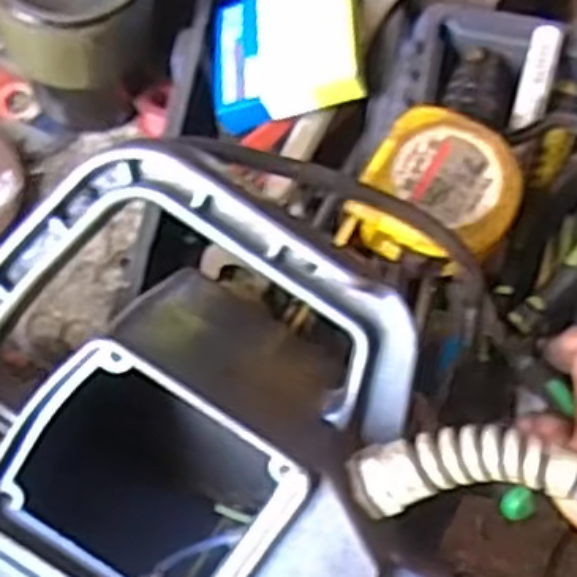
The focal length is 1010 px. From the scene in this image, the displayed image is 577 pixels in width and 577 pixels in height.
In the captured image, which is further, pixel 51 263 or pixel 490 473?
pixel 51 263

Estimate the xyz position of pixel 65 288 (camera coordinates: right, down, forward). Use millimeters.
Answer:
(-126, 0, 569)

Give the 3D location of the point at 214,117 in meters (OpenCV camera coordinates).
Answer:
(-0.040, -0.091, 0.553)

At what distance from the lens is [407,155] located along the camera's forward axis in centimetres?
49.1

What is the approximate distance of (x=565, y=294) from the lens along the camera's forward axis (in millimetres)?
501

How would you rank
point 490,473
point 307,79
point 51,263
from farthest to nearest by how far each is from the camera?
point 307,79 > point 51,263 > point 490,473

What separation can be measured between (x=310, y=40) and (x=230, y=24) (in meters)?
0.050

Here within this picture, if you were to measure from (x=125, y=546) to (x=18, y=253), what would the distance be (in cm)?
14.1

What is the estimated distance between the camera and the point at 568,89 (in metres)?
0.585

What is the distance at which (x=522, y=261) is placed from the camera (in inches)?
21.11

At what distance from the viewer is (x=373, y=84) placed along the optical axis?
1.824ft

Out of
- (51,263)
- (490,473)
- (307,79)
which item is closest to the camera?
(490,473)

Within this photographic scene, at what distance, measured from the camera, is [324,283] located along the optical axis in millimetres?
373

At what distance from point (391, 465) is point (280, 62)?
265 mm

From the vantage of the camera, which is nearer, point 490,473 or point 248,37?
point 490,473

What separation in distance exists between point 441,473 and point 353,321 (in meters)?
0.064

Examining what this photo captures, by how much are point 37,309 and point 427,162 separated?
0.229 m

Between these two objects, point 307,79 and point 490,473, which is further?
point 307,79

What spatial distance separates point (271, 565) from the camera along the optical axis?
0.355m

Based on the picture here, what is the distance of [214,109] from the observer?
0.550 m

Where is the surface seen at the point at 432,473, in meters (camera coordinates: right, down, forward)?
(0.051, 0.066, 0.354)

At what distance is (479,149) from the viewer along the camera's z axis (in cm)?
49.1

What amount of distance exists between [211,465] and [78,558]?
0.320 feet
